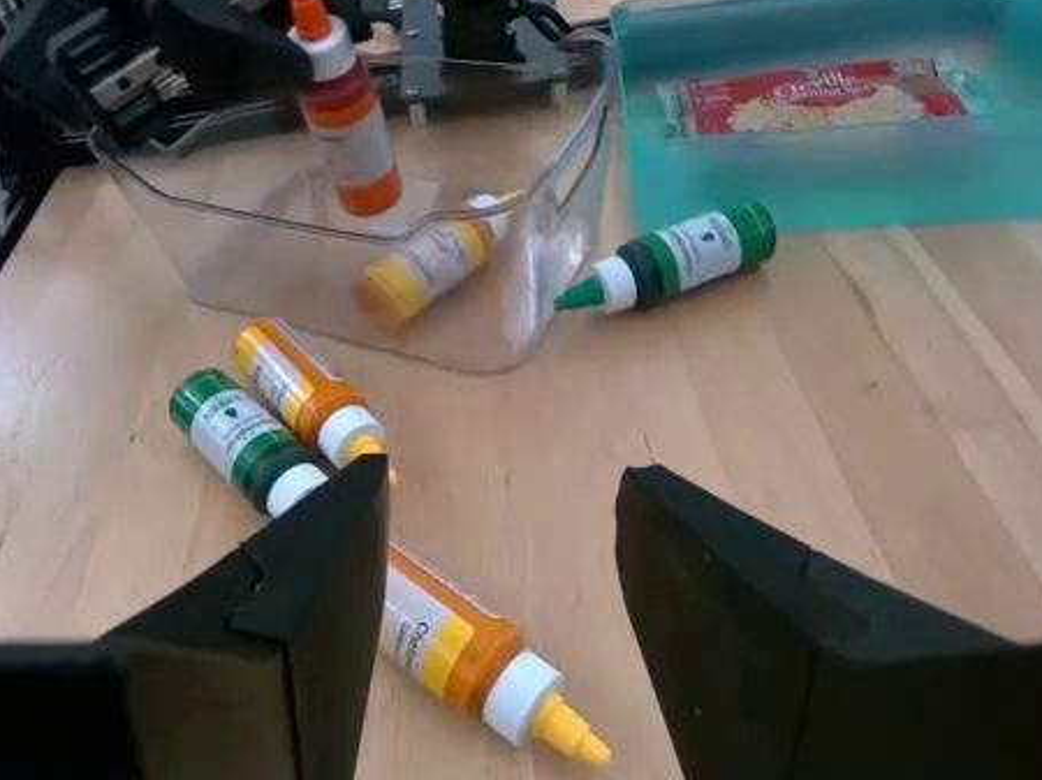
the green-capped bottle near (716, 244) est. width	3 centimeters
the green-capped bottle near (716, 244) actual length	12 centimeters
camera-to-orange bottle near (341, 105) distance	32 centimeters
